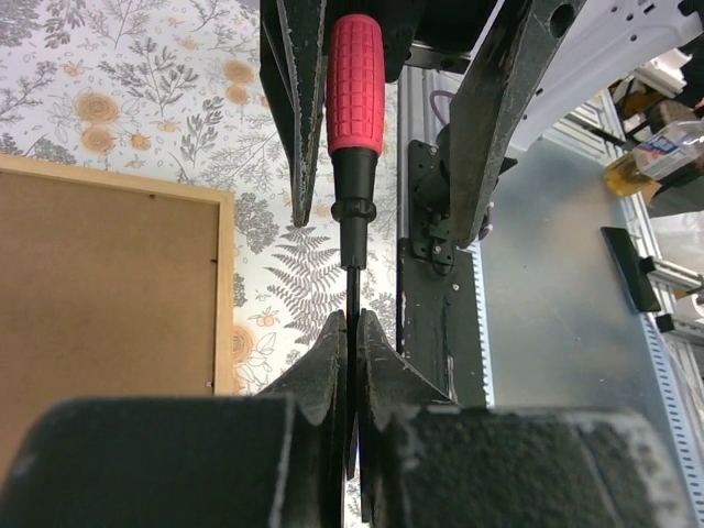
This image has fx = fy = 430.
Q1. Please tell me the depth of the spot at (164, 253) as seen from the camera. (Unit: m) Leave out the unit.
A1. 0.409

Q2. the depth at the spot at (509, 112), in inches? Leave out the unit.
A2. 5.7

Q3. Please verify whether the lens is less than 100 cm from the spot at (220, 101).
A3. yes

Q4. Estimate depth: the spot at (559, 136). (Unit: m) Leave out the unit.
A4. 0.859

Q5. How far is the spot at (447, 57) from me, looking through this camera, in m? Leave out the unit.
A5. 0.190

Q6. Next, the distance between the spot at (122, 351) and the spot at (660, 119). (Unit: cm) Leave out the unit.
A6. 195.4

